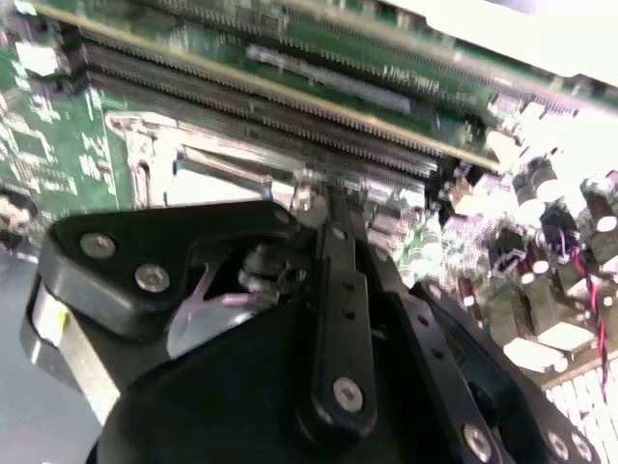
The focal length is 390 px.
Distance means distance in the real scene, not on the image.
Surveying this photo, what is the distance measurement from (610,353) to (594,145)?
80mm

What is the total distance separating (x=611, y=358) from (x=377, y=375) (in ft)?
0.400

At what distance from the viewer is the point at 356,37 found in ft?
0.370

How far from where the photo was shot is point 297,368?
71 mm

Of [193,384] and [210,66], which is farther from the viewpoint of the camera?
[210,66]

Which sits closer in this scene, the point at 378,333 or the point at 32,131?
the point at 378,333

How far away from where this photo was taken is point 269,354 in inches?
2.83

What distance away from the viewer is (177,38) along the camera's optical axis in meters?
0.099

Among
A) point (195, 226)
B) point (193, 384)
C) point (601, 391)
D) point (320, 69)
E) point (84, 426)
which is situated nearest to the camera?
point (193, 384)

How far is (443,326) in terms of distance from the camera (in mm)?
107

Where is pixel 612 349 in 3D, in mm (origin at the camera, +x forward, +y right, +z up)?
(144, 116, -45)

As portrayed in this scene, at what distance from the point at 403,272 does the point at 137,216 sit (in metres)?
0.129

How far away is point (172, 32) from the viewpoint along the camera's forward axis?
0.332 feet

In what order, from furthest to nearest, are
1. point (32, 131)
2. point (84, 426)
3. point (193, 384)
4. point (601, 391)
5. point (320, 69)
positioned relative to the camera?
point (84, 426), point (32, 131), point (601, 391), point (320, 69), point (193, 384)

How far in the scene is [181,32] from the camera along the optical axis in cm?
10.4

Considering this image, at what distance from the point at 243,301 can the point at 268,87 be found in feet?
0.190

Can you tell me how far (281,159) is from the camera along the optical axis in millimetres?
149

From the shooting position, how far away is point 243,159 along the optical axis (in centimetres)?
15.1

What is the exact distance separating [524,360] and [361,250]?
0.102m

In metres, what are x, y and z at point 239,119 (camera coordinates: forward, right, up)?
(0.138, -0.024, 0.040)

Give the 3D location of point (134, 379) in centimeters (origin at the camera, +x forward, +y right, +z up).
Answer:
(6.4, -2.9, -2.5)

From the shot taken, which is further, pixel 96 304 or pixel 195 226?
pixel 195 226

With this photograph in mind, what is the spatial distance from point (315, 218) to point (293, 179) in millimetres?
27
